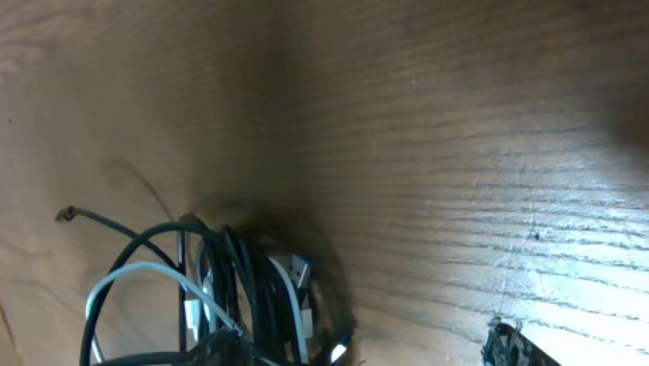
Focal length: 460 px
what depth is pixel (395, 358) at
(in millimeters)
187
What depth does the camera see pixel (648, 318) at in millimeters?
117
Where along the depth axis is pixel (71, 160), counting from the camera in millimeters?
393
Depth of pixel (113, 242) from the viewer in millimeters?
377
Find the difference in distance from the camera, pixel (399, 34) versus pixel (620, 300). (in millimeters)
30
